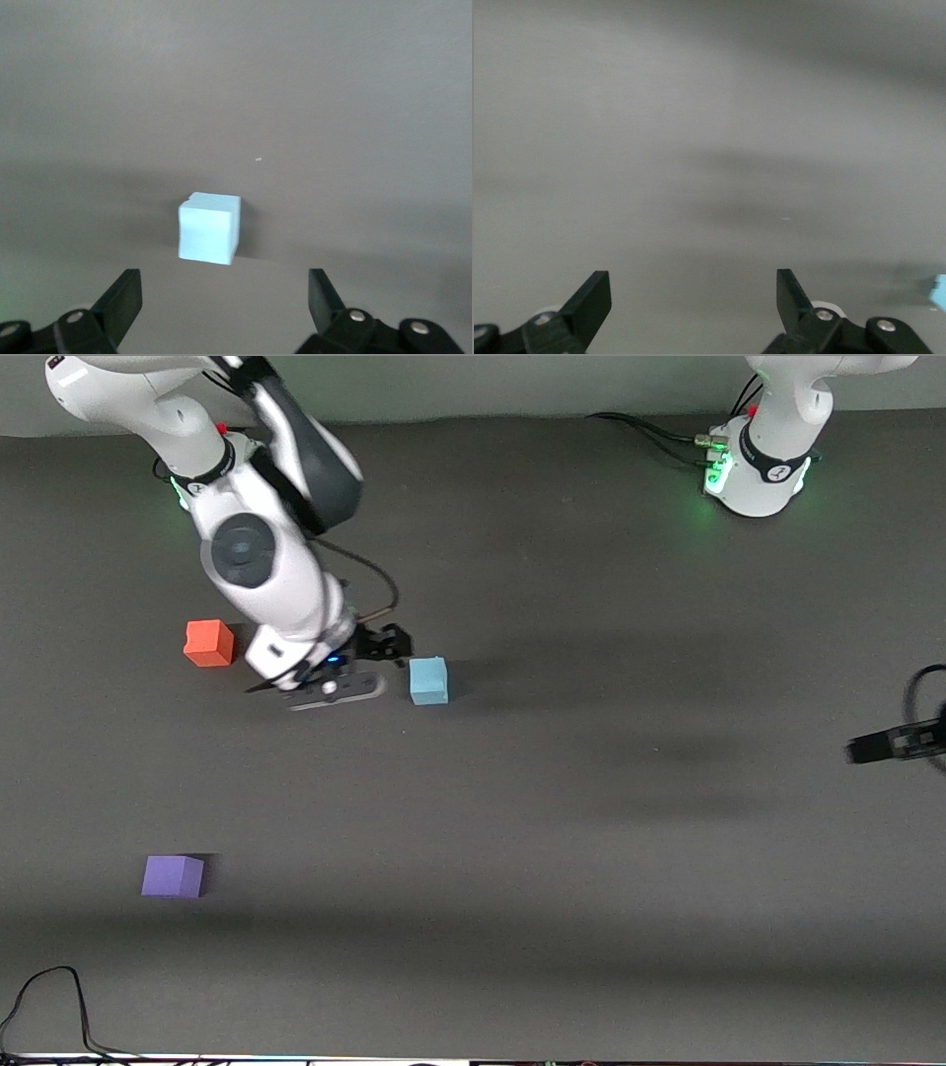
**What's the camera's distance to the point at 113,85?**
Approx. 33.8 centimetres

**What distance separates the blue cube at 210,228 from the camera?**
Approx. 29.2 centimetres

**If you measured straight from the blue cube at 210,228 to the point at 372,292 with a ruler, what would you get?**
Approx. 22.6 centimetres

**Compute the depth of the point at 208,333 in camera coordinates.**
Approx. 40.3 centimetres

